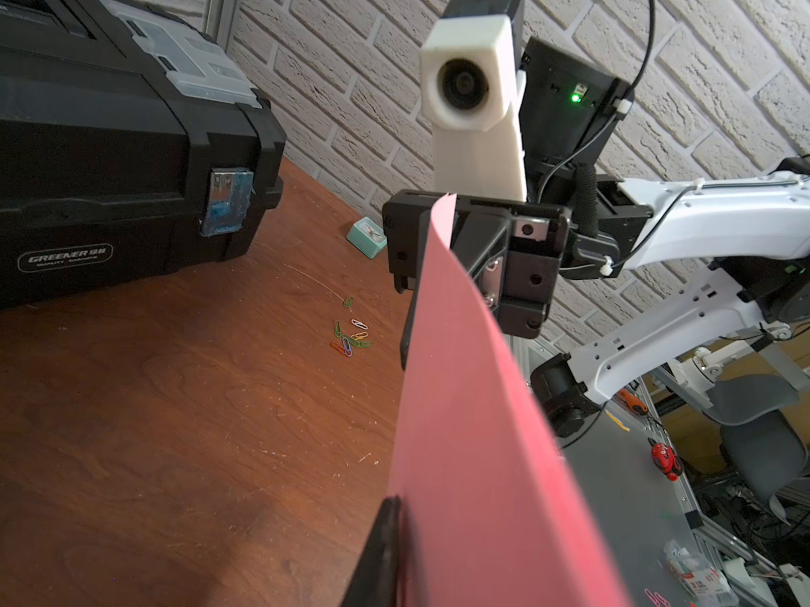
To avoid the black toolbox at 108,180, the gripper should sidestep right.
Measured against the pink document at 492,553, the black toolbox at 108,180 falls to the left in the image.
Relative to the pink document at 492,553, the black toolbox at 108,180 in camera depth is farther.
